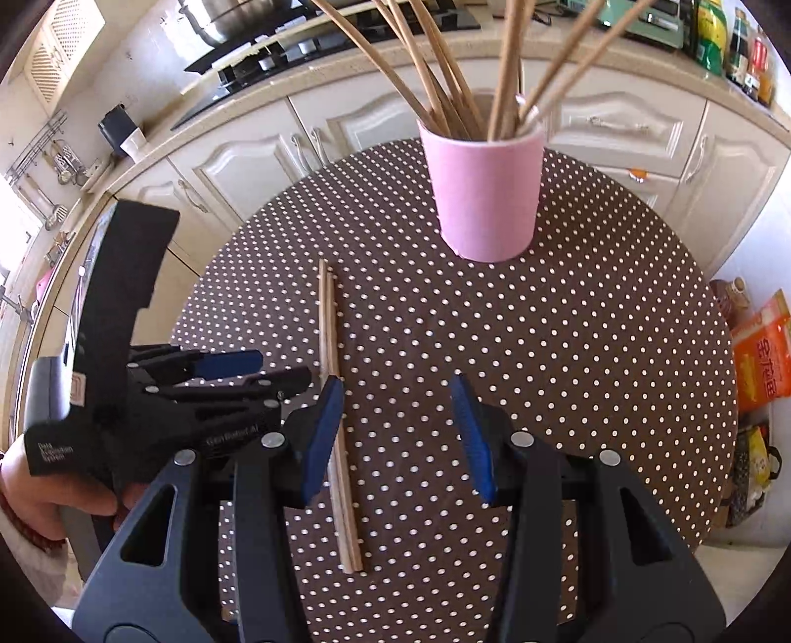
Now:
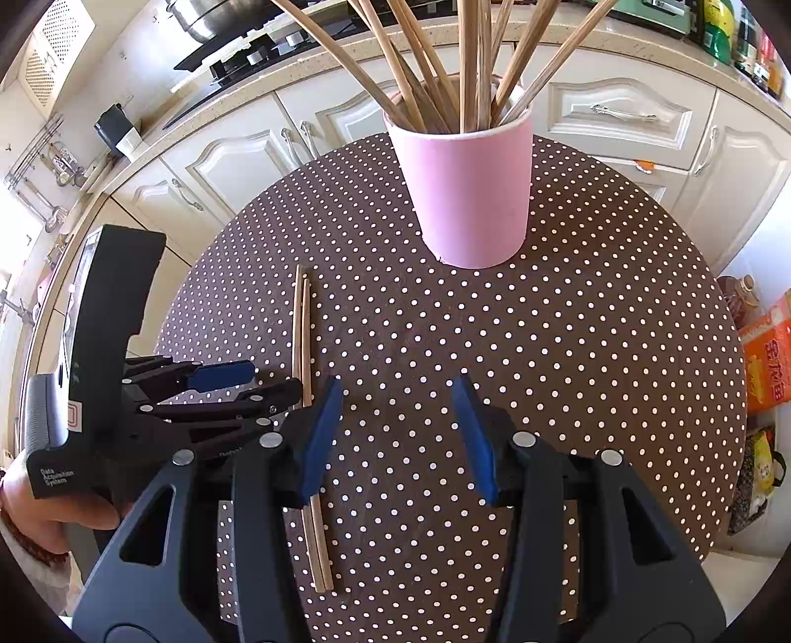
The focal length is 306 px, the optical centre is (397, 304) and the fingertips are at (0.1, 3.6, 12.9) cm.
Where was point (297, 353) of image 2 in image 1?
[325, 339]
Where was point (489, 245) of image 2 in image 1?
[503, 242]
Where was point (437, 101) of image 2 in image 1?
[460, 110]
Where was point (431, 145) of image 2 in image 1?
[460, 151]
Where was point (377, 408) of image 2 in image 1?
[396, 394]
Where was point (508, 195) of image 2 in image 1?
[522, 197]
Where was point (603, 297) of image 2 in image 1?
[604, 293]
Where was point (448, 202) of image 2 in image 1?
[469, 203]
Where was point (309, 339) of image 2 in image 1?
[335, 326]
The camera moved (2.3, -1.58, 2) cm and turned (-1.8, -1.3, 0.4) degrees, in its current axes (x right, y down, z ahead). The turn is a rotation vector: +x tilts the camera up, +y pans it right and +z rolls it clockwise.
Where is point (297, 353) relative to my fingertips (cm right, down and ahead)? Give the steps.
Same point in image 1: (325, 339)
Lens distortion: too large to triangulate
Depth ≈ 21.2 cm
Right of the camera ≈ -7.3 cm
Down from the camera ≈ 3.5 cm
From the fingertips = (right, down, depth) − fingertips = (-7.3, 3.5, 21.2) − (0.1, 3.6, 12.9) = (-7.4, -0.1, 8.3) cm
Is that point where the fingertips would close? no
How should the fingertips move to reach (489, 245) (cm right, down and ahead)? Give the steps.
Same point in image 1: (503, 242)
Lens distortion: too large to triangulate
Depth ≈ 18.7 cm
Right of the camera ≈ 5.9 cm
Down from the camera ≈ -3.8 cm
From the fingertips = (right, down, depth) − fingertips = (5.9, -3.8, 18.7) − (0.1, 3.6, 12.9) = (5.8, -7.4, 5.8) cm
Is that point where the fingertips would close? no
